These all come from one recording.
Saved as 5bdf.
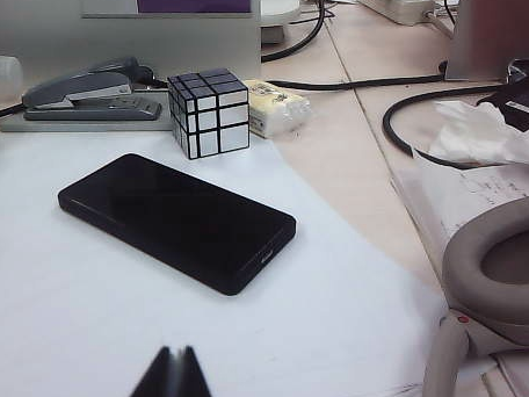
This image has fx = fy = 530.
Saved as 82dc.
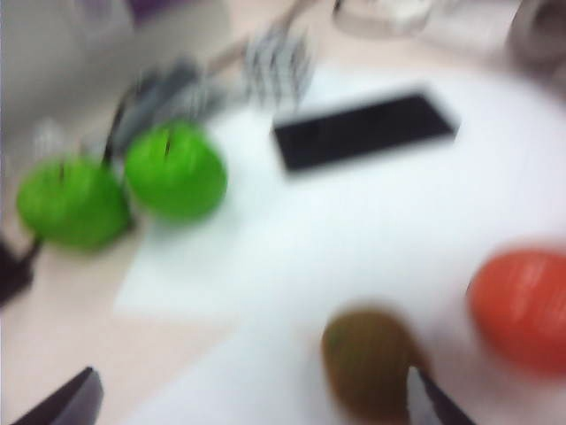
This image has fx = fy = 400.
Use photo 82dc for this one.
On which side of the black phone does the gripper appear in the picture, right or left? Left
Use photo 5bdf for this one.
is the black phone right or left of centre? Left
